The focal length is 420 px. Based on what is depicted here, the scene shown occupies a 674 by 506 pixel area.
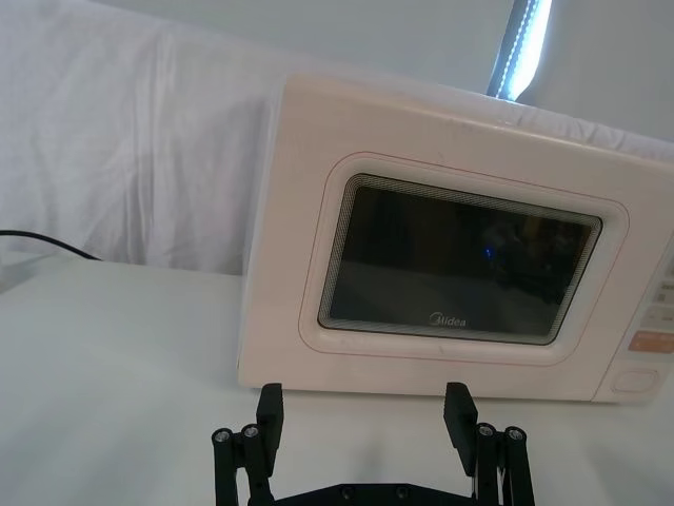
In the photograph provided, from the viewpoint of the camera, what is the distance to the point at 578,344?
385 mm

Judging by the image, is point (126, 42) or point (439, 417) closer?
point (439, 417)

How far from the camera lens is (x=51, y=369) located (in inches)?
12.73

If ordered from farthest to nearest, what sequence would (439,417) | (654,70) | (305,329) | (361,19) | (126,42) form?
(654,70) → (361,19) → (126,42) → (439,417) → (305,329)

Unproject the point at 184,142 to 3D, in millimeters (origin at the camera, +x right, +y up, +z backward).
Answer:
(-209, 148, -561)

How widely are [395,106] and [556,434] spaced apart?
1.047ft

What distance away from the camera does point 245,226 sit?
0.620 m

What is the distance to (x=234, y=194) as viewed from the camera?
0.600 metres

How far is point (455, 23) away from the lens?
797mm

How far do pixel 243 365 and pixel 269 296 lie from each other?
0.062 m

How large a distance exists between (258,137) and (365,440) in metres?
0.422

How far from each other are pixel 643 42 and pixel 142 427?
41.82 inches

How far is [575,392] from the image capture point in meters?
0.408

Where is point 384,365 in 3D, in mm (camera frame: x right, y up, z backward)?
(37, -94, -349)

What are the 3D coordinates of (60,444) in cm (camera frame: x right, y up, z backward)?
(-17.8, -12.2, -26.3)

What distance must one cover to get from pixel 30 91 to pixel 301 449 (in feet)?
1.740

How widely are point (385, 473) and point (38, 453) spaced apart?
8.77 inches

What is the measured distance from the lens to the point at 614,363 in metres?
0.401

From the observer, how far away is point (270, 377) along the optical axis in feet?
1.082

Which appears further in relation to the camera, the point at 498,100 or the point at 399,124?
the point at 498,100

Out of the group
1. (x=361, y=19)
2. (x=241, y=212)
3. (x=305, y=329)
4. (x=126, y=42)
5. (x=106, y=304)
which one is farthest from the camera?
(x=361, y=19)

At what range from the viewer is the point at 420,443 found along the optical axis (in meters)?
0.326

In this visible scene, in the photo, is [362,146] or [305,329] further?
[305,329]
